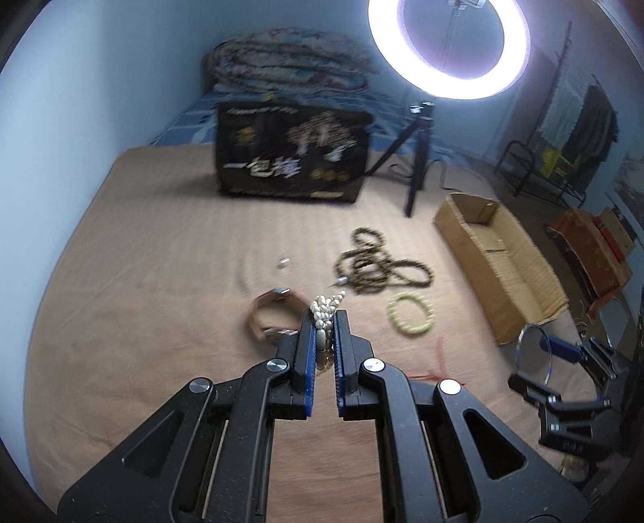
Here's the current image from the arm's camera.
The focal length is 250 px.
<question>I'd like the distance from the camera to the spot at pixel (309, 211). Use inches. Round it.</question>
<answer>about 15 inches</answer>
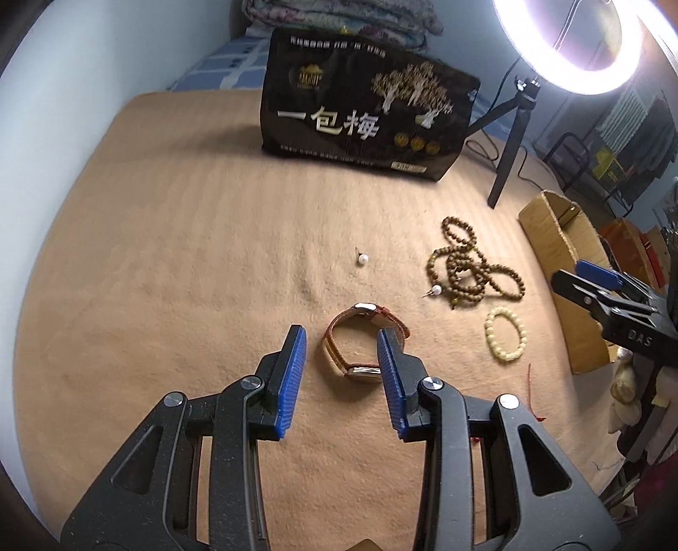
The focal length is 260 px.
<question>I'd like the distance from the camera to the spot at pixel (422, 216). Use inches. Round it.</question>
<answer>about 11 inches</answer>
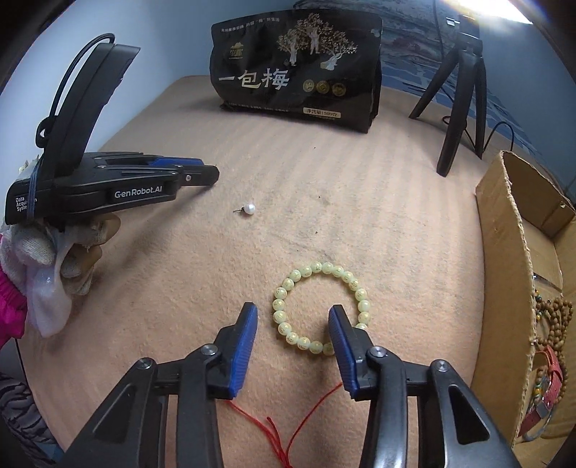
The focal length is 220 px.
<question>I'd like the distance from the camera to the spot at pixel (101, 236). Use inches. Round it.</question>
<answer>about 4 inches</answer>
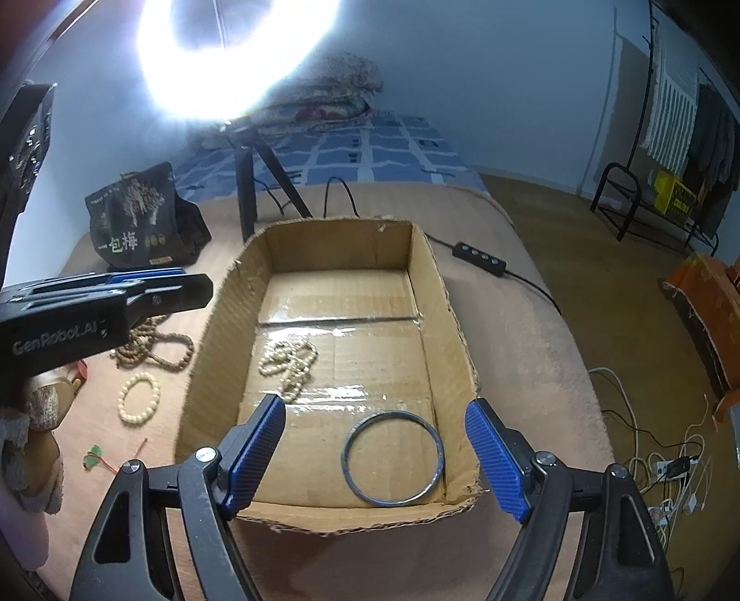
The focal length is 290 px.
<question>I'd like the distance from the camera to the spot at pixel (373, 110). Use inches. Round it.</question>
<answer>about 33 inches</answer>
